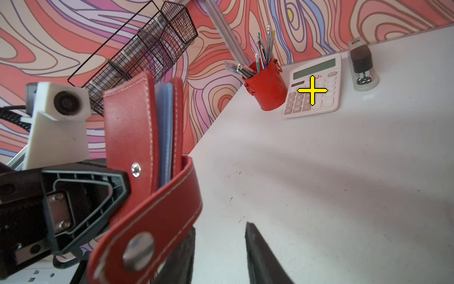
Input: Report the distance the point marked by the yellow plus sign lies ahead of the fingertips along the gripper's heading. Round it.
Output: around 33 cm
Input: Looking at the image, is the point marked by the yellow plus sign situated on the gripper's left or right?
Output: right
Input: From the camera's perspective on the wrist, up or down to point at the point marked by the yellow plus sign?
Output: up
